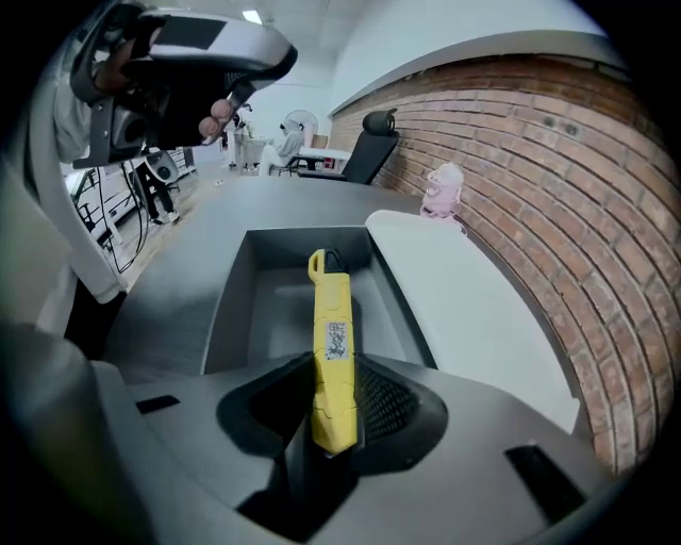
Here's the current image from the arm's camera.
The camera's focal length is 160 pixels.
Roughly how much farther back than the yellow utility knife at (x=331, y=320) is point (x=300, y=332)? 2.9 cm
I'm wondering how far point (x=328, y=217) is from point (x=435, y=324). 27.6 cm
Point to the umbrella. not in this picture
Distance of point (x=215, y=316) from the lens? 8.2 cm
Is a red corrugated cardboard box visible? no
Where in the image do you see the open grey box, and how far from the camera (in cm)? (x=229, y=310), 10.1 cm
